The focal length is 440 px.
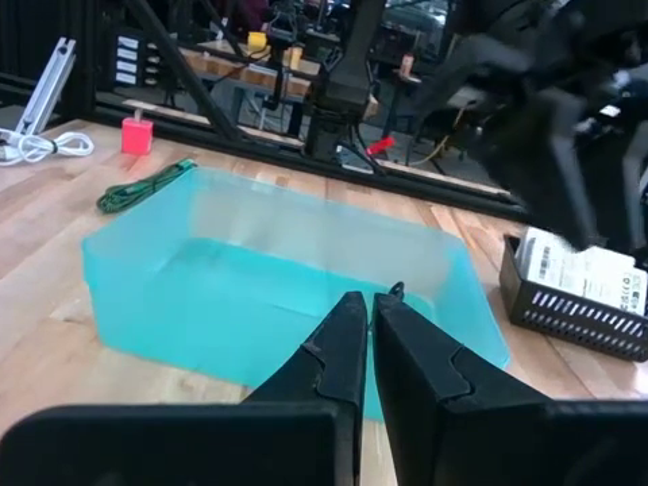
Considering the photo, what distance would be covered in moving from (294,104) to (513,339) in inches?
54.29

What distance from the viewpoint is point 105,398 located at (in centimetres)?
24.1

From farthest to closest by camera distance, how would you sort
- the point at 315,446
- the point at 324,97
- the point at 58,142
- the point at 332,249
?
the point at 324,97 → the point at 58,142 → the point at 332,249 → the point at 315,446

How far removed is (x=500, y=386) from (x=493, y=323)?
9.20 inches

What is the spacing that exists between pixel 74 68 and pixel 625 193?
0.665 m

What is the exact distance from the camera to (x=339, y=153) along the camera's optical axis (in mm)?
711

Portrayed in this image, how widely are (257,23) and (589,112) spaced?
1824 mm

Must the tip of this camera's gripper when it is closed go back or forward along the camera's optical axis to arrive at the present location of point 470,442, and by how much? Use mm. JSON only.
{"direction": "back", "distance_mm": 56}

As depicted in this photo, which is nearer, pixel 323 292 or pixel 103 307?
pixel 103 307

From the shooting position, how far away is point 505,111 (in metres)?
0.227

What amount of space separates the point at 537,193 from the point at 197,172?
28.4cm

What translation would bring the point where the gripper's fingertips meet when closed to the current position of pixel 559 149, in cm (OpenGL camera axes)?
(10.5, 6.5, -10.7)

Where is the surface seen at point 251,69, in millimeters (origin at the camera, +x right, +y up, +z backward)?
(-258, 622, -1578)

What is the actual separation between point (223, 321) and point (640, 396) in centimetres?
35.1

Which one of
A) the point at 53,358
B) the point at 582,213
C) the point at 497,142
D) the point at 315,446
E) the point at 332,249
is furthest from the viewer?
the point at 332,249

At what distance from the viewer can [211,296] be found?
251mm

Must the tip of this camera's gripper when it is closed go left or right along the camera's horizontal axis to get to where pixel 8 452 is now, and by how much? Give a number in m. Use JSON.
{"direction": "left", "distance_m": 0.038}

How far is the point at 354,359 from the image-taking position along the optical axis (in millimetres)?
71

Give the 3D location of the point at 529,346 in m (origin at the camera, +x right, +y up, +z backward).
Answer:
(0.185, -0.093, -0.389)

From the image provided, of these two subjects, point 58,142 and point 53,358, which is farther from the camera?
point 58,142

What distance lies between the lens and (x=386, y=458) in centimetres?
24.9

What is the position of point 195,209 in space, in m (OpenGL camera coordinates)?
(-0.119, 0.031, -0.411)

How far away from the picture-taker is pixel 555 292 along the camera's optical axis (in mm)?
390

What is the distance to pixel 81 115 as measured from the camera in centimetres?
63.7

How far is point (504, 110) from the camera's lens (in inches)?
8.96

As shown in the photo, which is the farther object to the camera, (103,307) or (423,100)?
(103,307)

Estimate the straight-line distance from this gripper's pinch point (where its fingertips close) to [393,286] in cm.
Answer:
31.1
